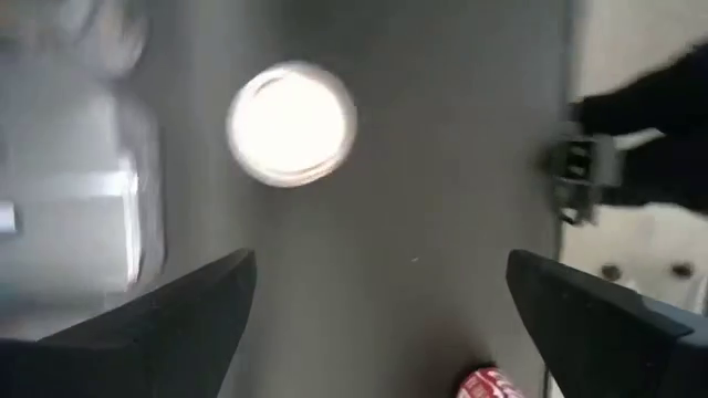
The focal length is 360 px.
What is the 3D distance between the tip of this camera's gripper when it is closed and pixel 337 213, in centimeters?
21.2

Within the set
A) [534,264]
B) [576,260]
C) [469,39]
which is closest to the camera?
[534,264]

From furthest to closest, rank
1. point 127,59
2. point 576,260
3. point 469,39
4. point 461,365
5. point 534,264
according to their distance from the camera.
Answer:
1. point 576,260
2. point 461,365
3. point 469,39
4. point 127,59
5. point 534,264

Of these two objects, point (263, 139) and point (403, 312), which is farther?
point (403, 312)

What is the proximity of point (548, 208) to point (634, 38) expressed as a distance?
1548 millimetres

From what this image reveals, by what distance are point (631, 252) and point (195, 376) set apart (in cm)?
184.0

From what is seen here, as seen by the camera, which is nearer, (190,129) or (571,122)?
(190,129)

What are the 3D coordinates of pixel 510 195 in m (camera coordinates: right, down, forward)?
(0.153, -0.008, 0.356)

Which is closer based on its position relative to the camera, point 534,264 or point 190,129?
point 534,264

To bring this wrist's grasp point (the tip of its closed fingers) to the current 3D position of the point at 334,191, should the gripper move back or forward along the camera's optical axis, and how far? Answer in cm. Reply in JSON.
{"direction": "forward", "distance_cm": 20.6}

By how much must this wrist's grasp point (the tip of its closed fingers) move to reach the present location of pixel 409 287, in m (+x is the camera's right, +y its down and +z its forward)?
(0.041, 0.063, 0.236)

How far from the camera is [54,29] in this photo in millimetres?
253

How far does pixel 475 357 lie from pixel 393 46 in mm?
319

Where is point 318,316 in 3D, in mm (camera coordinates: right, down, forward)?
(-36, 104, 330)

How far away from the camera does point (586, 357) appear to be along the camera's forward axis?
0.076m

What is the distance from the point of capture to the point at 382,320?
0.344 m

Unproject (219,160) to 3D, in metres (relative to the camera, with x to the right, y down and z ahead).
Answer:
(-0.112, -0.034, 0.291)

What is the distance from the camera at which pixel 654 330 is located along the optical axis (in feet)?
0.201

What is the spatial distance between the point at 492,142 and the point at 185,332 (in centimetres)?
33.1

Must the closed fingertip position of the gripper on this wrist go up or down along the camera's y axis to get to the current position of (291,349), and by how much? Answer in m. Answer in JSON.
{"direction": "down", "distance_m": 0.116}

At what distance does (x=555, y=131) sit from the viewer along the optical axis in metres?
0.361

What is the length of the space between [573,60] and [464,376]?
13.52 inches

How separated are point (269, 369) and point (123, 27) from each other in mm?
304

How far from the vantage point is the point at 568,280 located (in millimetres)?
82

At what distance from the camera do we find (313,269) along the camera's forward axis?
322 mm

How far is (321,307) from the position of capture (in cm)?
32.9

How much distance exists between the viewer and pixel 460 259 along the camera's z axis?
0.354 m
